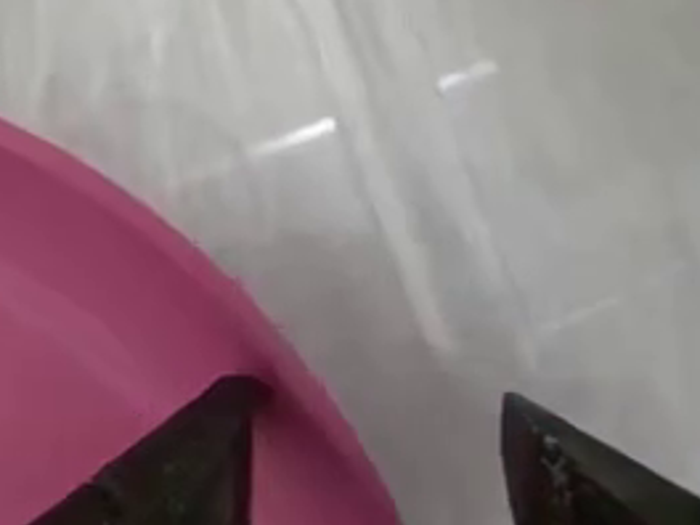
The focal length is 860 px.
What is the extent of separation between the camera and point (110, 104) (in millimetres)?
117

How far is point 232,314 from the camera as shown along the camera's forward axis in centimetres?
10.6

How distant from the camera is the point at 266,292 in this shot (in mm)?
118

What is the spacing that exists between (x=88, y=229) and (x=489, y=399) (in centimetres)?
5.8

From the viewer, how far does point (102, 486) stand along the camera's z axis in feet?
0.24

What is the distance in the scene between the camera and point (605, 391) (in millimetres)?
119

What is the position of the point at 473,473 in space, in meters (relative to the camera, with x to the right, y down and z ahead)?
(0.016, 0.029, 0.118)

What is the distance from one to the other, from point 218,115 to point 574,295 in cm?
5.5

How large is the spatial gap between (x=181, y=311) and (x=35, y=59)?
0.137 feet

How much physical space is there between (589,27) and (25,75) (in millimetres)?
79

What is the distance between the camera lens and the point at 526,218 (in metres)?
0.12

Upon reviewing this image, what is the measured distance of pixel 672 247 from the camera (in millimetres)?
121

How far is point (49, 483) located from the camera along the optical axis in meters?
0.11

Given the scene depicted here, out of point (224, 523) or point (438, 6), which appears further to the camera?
point (438, 6)

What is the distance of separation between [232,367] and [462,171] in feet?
0.14

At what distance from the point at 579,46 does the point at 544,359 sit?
44 mm

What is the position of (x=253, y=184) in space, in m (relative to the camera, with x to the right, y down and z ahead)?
(-0.014, -0.011, 0.118)

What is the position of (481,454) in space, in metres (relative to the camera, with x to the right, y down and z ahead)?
(0.017, 0.026, 0.118)

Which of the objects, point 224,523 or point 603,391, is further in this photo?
point 603,391

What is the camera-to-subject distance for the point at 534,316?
0.392 feet
